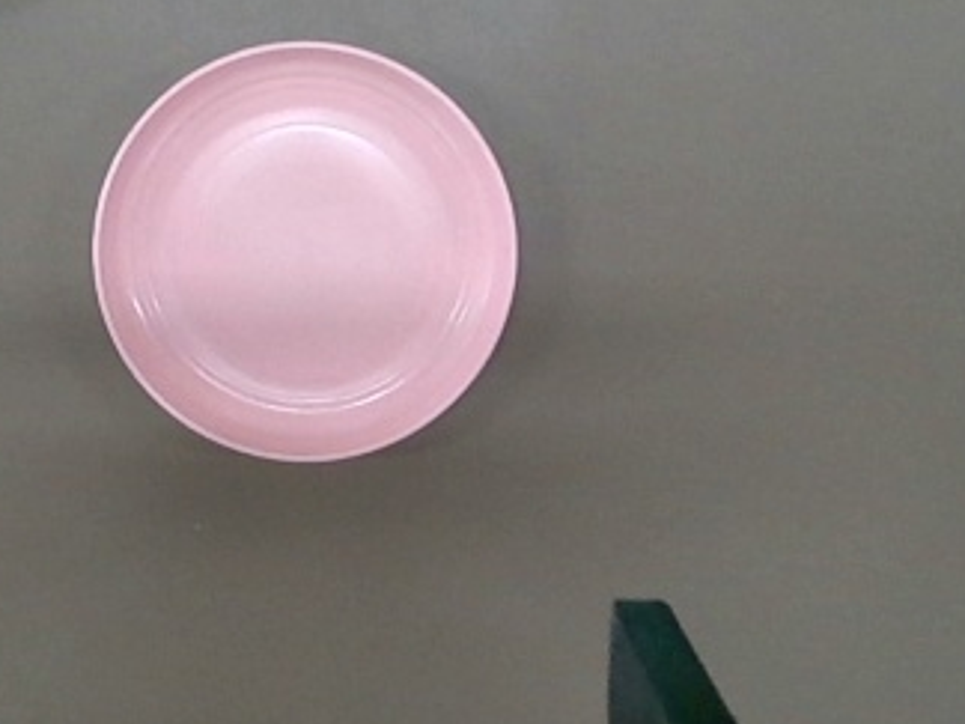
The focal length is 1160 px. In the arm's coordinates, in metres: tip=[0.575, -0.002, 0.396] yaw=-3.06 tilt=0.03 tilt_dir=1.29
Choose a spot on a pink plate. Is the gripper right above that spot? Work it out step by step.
Pink plate: pixel (308, 221)
Spot straight below the gripper: (335, 223)
Offset right in the picture ≈ -0.013 m
Offset up in the picture ≈ 0.001 m
Picture right, in the arm's axes = (cos(yaw), sin(yaw)) = (cos(-3.06), sin(-3.06)) = (-0.997, -0.082)
Picture up, in the arm's axes = (-sin(yaw), cos(yaw)) = (0.082, -0.997)
Move = offset right × picture right + offset up × picture up = -0.013 × (-0.997, -0.082) + 0.001 × (0.082, -0.997) = (0.013, 0.000) m
New position = tip + move = (0.575, -0.002) + (0.013, 0.000) = (0.588, -0.002) m
Distance to move = √(0.013² + 0.000²) = 0.013 m
Lined up (within 0.02 m)? 0.013 < 0.02, so yes
